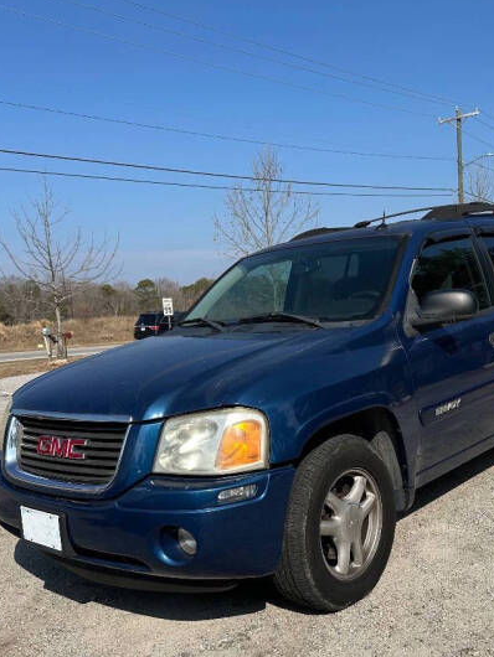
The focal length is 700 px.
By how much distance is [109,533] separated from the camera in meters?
2.81

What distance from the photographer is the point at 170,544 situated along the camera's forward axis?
2759 mm

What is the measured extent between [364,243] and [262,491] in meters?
2.01

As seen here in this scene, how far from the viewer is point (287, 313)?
4.13 m

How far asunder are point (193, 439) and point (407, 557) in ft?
5.17

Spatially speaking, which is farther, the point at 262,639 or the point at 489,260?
the point at 489,260

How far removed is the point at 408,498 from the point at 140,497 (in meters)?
1.56

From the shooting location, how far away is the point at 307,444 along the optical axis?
3.07 metres

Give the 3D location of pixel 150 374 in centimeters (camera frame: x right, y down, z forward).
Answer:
(-44, 21, 321)

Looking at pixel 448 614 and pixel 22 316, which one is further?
pixel 22 316

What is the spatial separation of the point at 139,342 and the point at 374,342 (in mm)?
1572

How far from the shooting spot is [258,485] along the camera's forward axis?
275 centimetres

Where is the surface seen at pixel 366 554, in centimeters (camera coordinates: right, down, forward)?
(56, 106, 321)

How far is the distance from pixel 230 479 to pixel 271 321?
136 centimetres

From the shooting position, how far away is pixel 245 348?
3376mm

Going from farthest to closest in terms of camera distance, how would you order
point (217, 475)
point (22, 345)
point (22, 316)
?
point (22, 316) → point (22, 345) → point (217, 475)

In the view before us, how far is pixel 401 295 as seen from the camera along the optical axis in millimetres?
3778

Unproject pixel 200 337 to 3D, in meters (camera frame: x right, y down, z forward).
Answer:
(-0.26, 0.06, 3.96)

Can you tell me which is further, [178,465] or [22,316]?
[22,316]

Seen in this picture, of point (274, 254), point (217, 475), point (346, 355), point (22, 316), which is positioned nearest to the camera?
point (217, 475)

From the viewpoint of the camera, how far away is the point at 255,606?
3.25 m

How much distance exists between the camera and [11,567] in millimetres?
4053

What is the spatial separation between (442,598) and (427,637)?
1.25 ft
